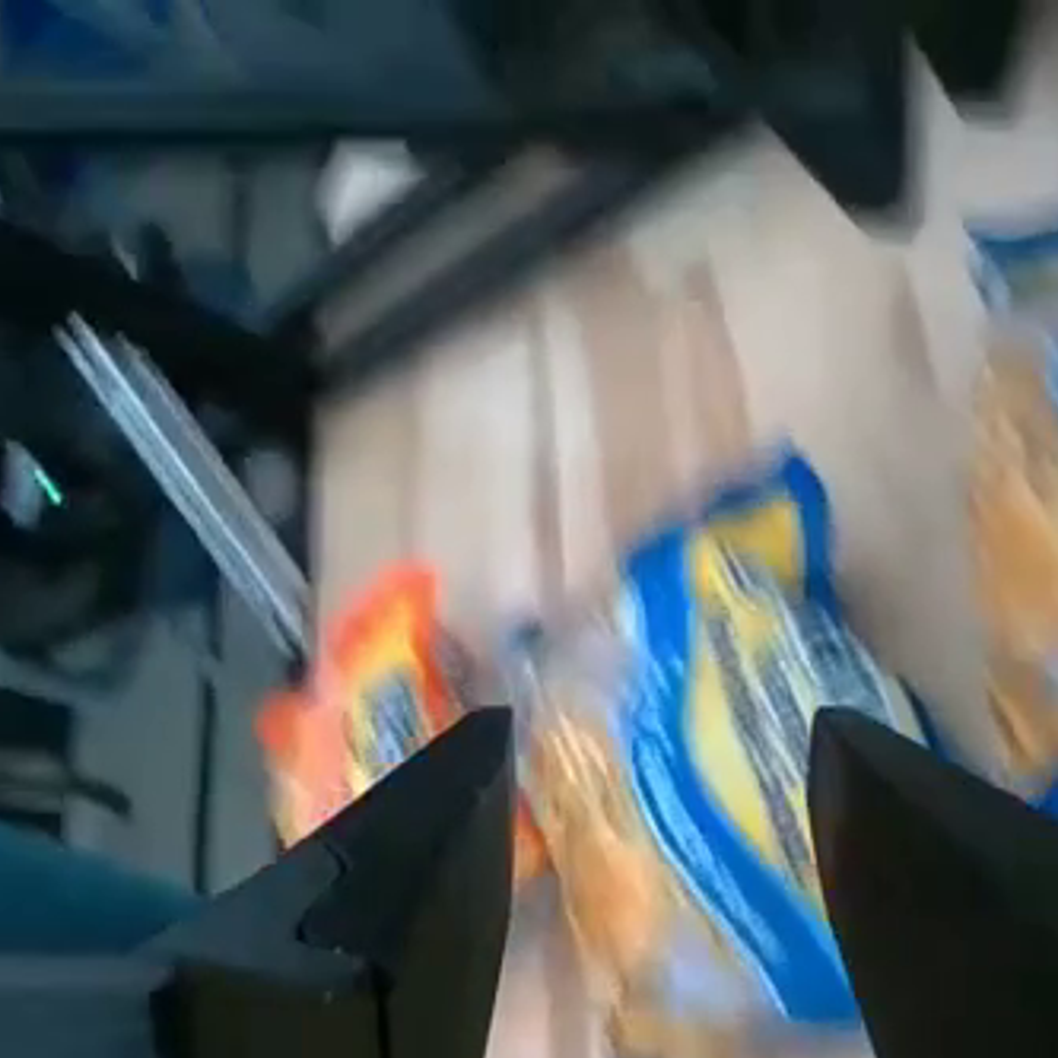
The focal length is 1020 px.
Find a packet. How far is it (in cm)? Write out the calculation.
Position in the image: (678, 687)
Endpoints: (625, 563), (823, 1024)
Size in the image = √((823 - 625)² + (1024 - 563)²) = 502 px
Physical size ≈ 11.7 cm
Distance from the camera = focal length · physical size / size in the image = 1020 · 11.7 / 502 = 23.8 cm
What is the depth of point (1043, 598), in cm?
19.2
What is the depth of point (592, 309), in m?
0.347
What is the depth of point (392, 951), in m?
0.063
